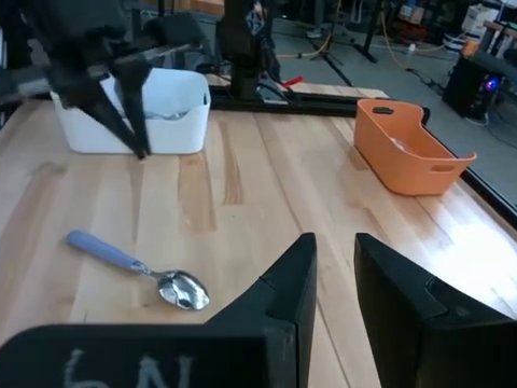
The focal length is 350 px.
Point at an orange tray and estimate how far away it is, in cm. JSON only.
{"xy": [417, 168], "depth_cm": 51.6}
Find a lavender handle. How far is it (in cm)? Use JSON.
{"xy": [87, 243], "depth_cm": 34.8}
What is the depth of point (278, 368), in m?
0.04
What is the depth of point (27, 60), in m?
0.54
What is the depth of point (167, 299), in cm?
32.3
